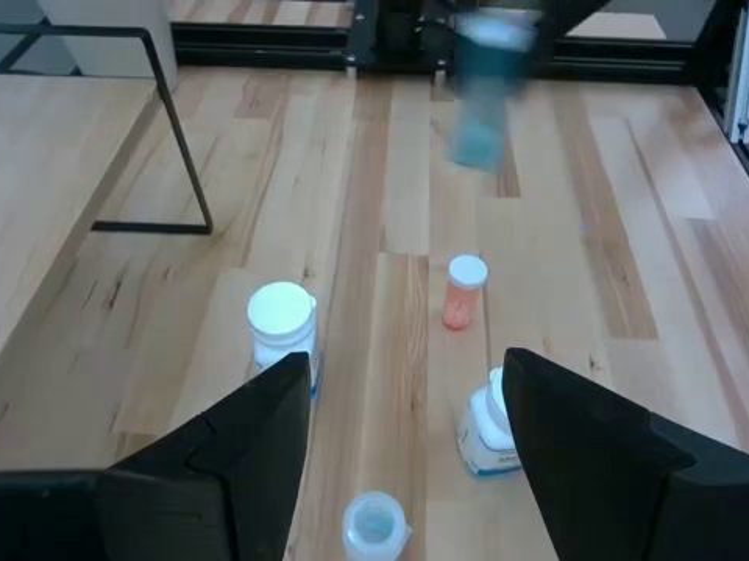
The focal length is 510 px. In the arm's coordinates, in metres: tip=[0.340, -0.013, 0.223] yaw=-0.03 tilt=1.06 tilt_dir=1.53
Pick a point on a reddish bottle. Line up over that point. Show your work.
Reddish bottle: pixel (464, 292)
Going straight down, the gripper lands: below the image
Gap right in the image ≈ 0.065 m
Gap up in the image ≈ 0.169 m
Image right, in the arm's axes = (cos(yaw), sin(yaw)) = (cos(-0.03), sin(-0.03)) = (1.000, -0.030)
Image up, in the arm's axes = (-sin(yaw), cos(yaw)) = (0.030, 1.000)
Move = gap right × image right + gap up × image up = 0.065 × (1.000, -0.030) + 0.169 × (0.030, 1.000) = (0.070, 0.167) m
Goal = tip + move = (0.340, -0.013) + (0.070, 0.167) = (0.410, 0.154) m
Distance to move = √(0.070² + 0.167²) = 0.181 m
Already lined up (within 0.02 m)? 0.181 ≥ 0.02, so no
